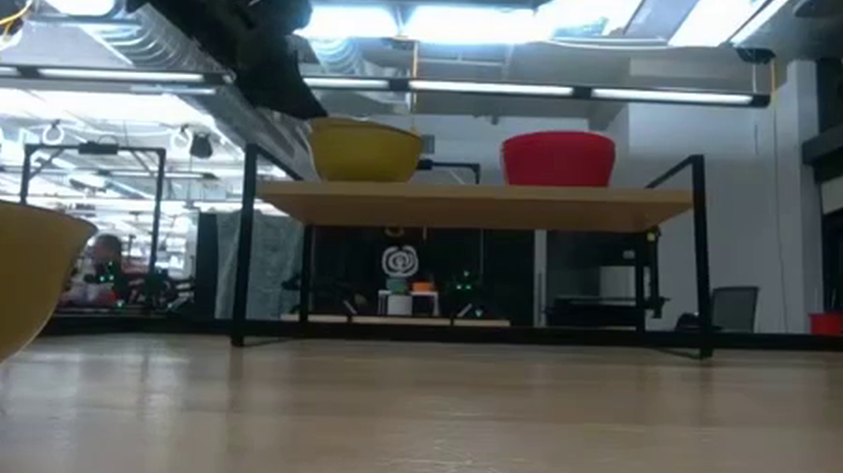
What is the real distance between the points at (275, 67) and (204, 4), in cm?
8.6
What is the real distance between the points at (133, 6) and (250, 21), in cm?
10.5
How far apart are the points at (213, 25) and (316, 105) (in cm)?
11.9
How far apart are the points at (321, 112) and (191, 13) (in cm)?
14.9
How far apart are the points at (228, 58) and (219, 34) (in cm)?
2.3
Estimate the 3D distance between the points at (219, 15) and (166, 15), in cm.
5.3
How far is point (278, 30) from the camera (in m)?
0.539
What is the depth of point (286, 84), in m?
0.618
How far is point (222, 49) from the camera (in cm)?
59.1
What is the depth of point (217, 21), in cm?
58.3
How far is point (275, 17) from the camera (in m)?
0.538
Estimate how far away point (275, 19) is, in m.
0.538
